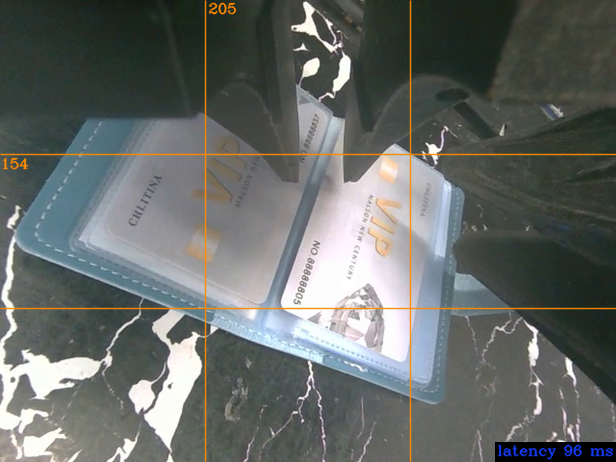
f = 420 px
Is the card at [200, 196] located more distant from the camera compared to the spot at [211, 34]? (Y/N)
Y

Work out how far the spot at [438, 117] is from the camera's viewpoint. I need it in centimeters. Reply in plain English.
The camera is 23.2cm from the spot at [438, 117].

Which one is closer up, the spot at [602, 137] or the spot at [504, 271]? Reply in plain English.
That's the spot at [602, 137].

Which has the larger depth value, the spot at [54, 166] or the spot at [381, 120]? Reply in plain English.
The spot at [54, 166], by depth.

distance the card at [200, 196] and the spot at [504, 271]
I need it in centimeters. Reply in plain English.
Around 11.2cm, point to point.

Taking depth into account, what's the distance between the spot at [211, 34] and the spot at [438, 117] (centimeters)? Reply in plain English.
Around 22.0cm, point to point.

